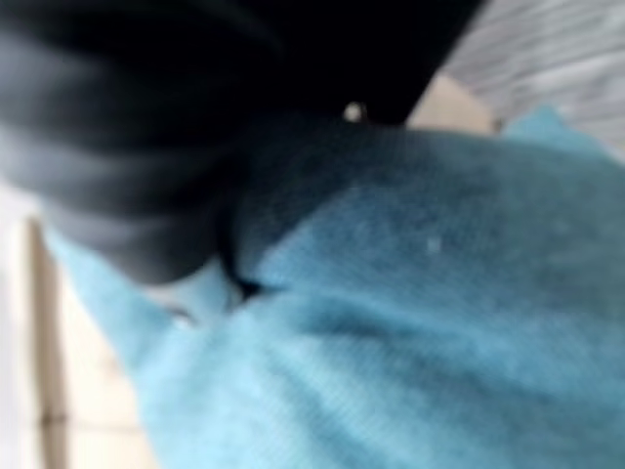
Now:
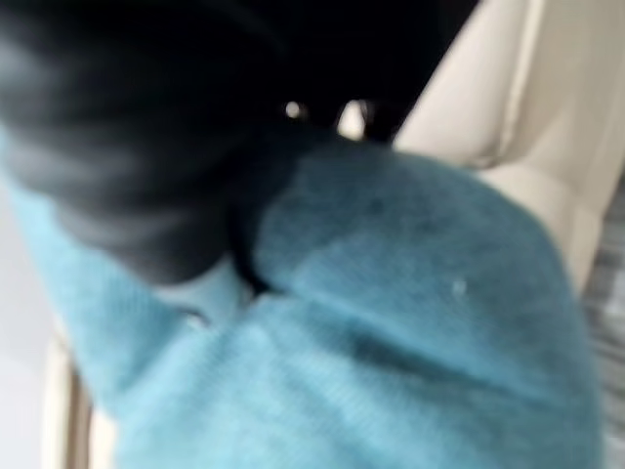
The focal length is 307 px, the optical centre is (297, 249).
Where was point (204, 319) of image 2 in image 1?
moved
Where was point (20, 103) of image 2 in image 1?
on the gripper
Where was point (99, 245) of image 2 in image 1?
on the gripper
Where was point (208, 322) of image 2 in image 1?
moved
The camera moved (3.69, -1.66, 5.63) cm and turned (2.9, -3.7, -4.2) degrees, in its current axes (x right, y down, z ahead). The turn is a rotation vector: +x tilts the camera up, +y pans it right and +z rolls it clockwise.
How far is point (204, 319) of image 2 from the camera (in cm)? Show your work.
In image 1: it moved, so can't triangulate
Depth by eye ≈ 7.8 cm
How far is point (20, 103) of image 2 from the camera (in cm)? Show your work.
In image 1: it moves with the camera, so can't triangulate
Depth by eye ≈ 4.3 cm
